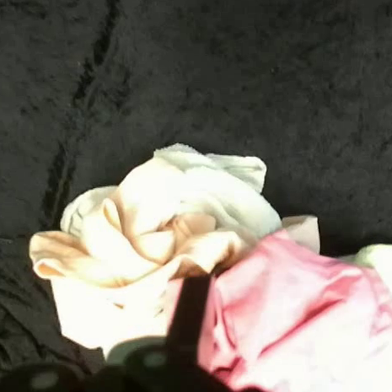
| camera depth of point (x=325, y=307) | 20.8 in |
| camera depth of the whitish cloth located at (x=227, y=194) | 22.5 in |
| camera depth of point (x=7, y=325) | 26.4 in |
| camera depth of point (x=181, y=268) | 20.5 in |
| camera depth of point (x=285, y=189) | 24.7 in |
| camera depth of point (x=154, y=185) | 21.2 in |
